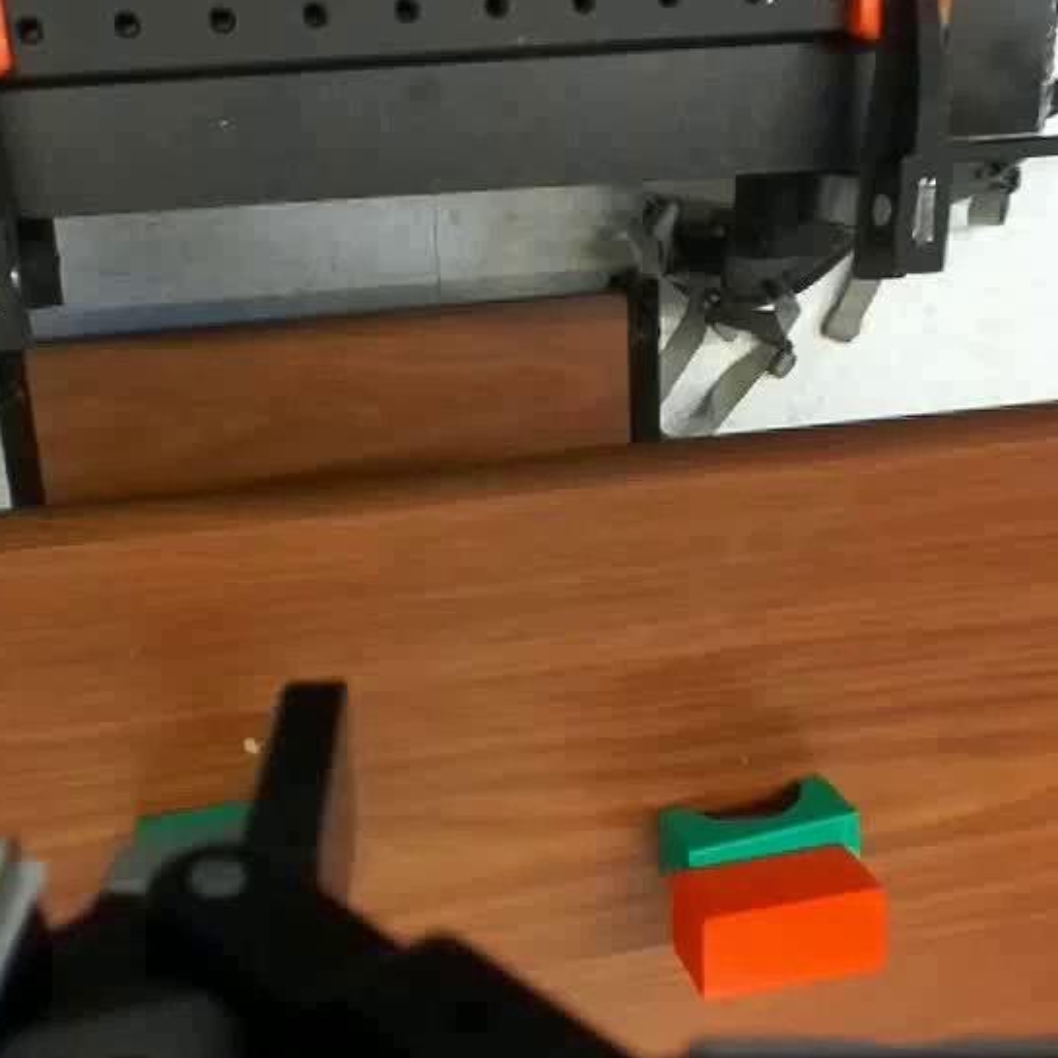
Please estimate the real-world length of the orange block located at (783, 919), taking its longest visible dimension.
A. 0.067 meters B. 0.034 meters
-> A. 0.067 meters
